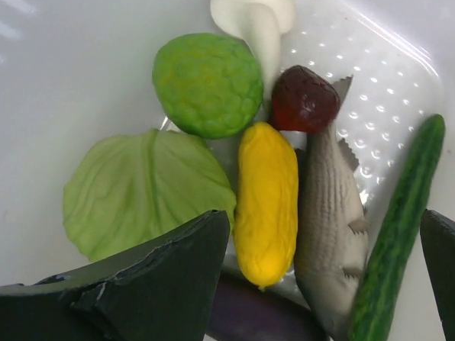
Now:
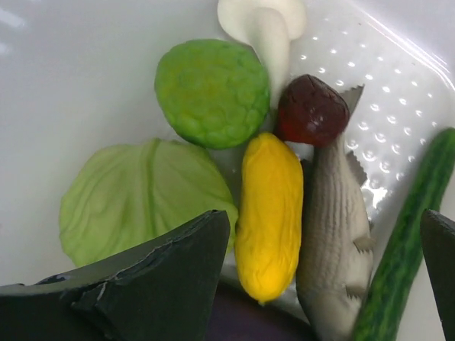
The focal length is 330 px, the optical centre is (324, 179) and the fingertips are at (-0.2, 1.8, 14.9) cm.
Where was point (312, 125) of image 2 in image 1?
[305, 111]
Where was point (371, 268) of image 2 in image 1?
[366, 249]
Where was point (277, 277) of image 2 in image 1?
[276, 261]
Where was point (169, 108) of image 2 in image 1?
[167, 98]
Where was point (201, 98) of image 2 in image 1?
[198, 86]
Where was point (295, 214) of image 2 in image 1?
[291, 200]
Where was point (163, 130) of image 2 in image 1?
[161, 121]
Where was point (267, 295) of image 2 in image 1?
[267, 280]
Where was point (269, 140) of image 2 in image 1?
[264, 128]
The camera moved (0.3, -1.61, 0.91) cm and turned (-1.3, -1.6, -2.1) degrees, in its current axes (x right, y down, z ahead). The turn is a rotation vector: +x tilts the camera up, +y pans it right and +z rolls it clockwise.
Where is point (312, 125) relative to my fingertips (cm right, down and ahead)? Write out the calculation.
Match in image 1: (305, 111)
Lens distortion: small
Corrected for the turn = (305, 111) rotated by (1.3, 1.6, 2.1) degrees = (317, 103)
Shift in y = 103 - 125 = -22 px
Pixels from centre = 103 - 179 = -76 px
Depth = (focal length * move down - pixels from centre * move ahead) / shift = (330 * (-1.61) - (-76) * 0.91) / (-22) = (-531.3 - (-69.16)) / (-22) = -462.14 / (-22) = 21.0 cm
Right of the camera = (x - centre x) * depth / focal length = (312 - 324) * 21.0 / 330 = -0.8 cm
Down from the camera = (y - centre y) * depth / focal length = (125 - 179) * 21.0 / 330 = -3.4 cm
From the fingertips = (right, down, depth) - fingertips = (-0.8, -3.4, 21.0) - (-0.2, 1.8, 14.9) = (-0.6, -5.2, 6.1) cm
Between the fingers? no
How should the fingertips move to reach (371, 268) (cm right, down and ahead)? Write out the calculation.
Match in image 1: (366, 249)
Lens distortion: small
Corrected for the turn = (366, 249) rotated by (1.3, 1.6, 2.1) degrees = (373, 243)
Shift in y = 243 - 268 = -25 px
Pixels from centre = 243 - 179 = 64 px
Depth = (focal length * move down - pixels from centre * move ahead) / shift = (330 * (-1.61) - 64 * 0.91) / (-25) = (-531.3 - 58.24) / (-25) = -589.54 / (-25) = 23.6 cm
Right of the camera = (x - centre x) * depth / focal length = (371 - 324) * 23.6 / 330 = 3.4 cm
Down from the camera = (y - centre y) * depth / focal length = (268 - 179) * 23.6 / 330 = 6.4 cm
From the fingertips = (right, down, depth) - fingertips = (3.4, 6.4, 23.6) - (-0.2, 1.8, 14.9) = (3.6, 4.6, 8.7) cm
Between the fingers? no
